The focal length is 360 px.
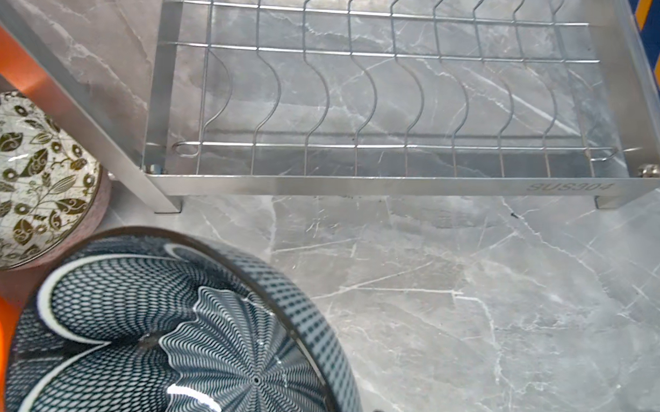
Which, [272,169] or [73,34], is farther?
[73,34]

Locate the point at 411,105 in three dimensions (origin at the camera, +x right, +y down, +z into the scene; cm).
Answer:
(7.9, -8.7, 34.0)

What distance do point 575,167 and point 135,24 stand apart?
427 millimetres

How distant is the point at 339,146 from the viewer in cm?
32.3

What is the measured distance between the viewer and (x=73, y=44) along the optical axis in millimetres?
351

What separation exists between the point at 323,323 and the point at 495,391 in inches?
9.49

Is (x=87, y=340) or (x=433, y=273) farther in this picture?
(x=433, y=273)

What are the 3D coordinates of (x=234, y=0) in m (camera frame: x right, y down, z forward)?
(-0.090, -0.185, 0.374)

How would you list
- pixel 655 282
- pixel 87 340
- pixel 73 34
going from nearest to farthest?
pixel 87 340, pixel 655 282, pixel 73 34

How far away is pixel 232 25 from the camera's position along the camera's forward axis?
1.193 ft

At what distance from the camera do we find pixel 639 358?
10.51 inches

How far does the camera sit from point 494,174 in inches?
12.54

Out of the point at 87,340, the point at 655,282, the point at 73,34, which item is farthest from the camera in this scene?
the point at 73,34

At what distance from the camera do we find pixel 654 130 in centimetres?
25.6

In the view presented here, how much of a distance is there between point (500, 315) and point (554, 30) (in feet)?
0.954

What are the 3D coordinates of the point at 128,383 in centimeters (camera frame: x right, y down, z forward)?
(-7.2, 6.0, 13.4)

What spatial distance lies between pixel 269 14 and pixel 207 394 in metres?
0.332

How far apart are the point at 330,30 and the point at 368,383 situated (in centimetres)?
30.2

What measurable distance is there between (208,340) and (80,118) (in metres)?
0.125

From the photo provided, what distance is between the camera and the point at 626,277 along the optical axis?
289 millimetres

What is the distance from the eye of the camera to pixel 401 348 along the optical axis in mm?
268

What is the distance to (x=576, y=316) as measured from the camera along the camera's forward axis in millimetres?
278

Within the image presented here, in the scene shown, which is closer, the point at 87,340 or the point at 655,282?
the point at 87,340
